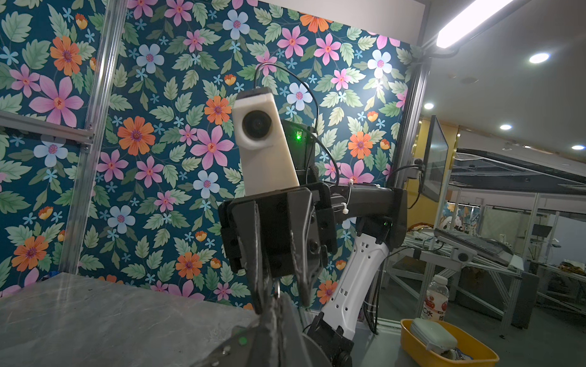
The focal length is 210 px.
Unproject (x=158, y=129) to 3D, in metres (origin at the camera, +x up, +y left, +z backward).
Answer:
(0.170, 0.450, -0.679)

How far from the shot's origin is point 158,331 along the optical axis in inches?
19.11

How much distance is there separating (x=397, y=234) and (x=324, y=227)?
33.2 cm

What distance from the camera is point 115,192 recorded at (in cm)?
66.5

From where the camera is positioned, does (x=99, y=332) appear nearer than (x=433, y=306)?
Yes

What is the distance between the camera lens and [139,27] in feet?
2.189

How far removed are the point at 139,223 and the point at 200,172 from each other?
256 millimetres

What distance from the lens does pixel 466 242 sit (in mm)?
559

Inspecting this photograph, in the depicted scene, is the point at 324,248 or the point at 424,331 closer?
the point at 324,248

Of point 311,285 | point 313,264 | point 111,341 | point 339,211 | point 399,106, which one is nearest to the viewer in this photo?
point 311,285

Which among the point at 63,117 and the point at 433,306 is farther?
the point at 433,306

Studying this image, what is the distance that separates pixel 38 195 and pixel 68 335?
0.358 m

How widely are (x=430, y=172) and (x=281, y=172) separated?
0.637 metres

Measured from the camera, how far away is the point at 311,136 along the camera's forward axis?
27.8 centimetres

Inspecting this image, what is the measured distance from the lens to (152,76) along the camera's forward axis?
2.211 ft

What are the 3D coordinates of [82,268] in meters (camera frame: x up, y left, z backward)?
(-0.263, 0.699, -0.652)

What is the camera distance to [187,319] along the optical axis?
21.66 inches

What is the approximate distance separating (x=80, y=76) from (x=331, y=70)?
772mm

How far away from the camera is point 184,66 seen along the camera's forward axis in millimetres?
685

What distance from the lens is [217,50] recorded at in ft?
2.287

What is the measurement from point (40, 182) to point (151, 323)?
1.509ft

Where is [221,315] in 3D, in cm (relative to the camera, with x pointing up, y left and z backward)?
(-36.1, 21.1, -60.0)

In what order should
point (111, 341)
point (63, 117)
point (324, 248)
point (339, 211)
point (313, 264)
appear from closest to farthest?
point (313, 264)
point (324, 248)
point (339, 211)
point (111, 341)
point (63, 117)
